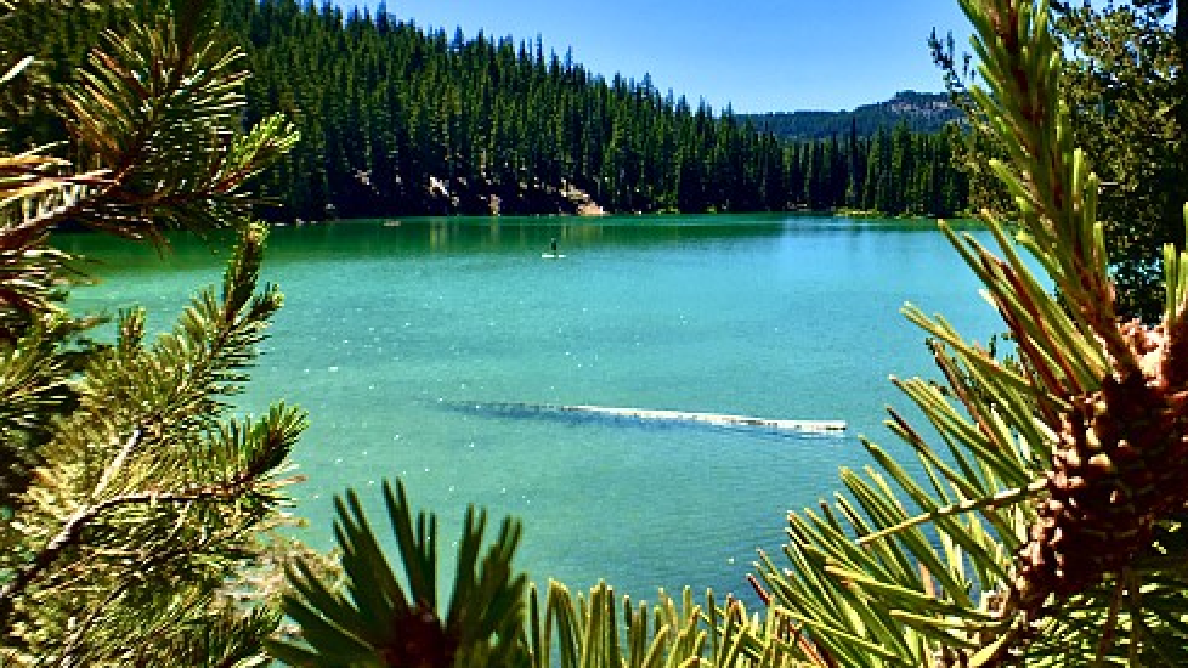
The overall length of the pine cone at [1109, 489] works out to 42 mm.
